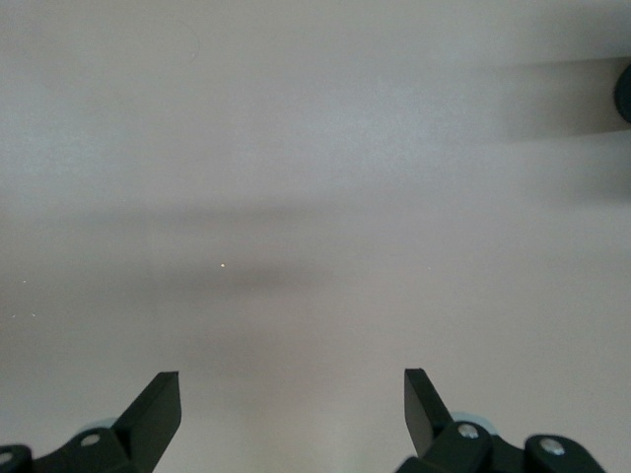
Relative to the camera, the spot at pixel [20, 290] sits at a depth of 59.5 cm.
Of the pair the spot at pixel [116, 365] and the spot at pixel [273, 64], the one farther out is the spot at pixel [116, 365].
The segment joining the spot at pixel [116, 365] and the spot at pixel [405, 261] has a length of 49.0 cm.
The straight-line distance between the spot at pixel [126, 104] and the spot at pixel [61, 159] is 12.9 cm.
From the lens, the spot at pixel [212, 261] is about 58.0 cm away.
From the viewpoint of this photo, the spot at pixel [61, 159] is 55.8 cm away.
